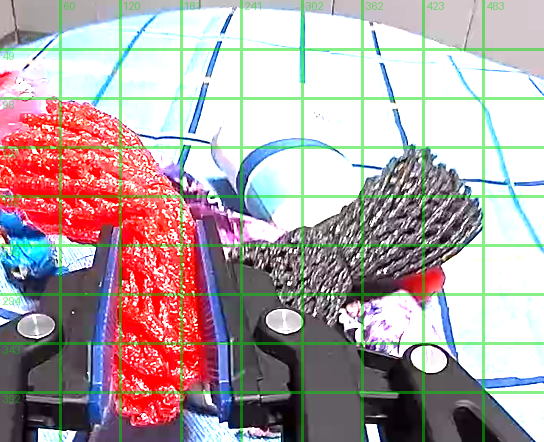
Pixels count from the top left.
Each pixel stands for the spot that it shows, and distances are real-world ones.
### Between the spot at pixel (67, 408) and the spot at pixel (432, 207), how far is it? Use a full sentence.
A straight line from the spot at pixel (432, 207) to the spot at pixel (67, 408) would be 0.157m long.

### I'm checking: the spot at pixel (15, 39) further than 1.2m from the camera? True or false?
True.

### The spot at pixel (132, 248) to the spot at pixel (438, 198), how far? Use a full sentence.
The actual distance between the spot at pixel (132, 248) and the spot at pixel (438, 198) is close to 0.129m.

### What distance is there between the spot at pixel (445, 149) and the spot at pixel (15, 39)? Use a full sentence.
The vector from the spot at pixel (445, 149) to the spot at pixel (15, 39) has a length of 1.868m.

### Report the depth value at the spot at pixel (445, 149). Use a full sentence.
Along the camera's viewing axis, the spot at pixel (445, 149) is 0.338m out.

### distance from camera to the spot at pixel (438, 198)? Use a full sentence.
The image puts the spot at pixel (438, 198) at a depth of 0.189m.

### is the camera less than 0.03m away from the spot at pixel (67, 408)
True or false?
False.

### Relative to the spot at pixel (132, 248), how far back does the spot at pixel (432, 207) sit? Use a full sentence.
In this image, the spot at pixel (432, 207) is behind the spot at pixel (132, 248) by roughly 0.074m.

